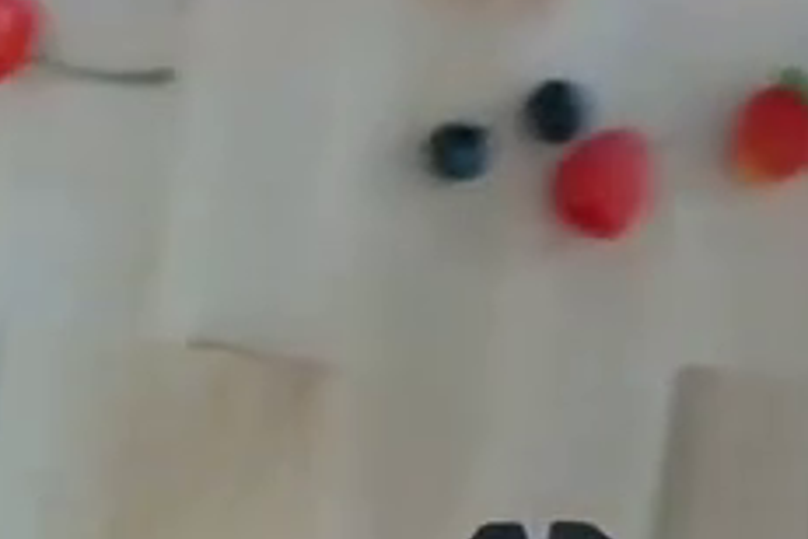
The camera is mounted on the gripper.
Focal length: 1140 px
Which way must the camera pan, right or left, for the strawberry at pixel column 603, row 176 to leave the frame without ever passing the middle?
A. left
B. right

A. left

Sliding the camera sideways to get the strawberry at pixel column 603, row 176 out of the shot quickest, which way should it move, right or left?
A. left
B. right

A. left

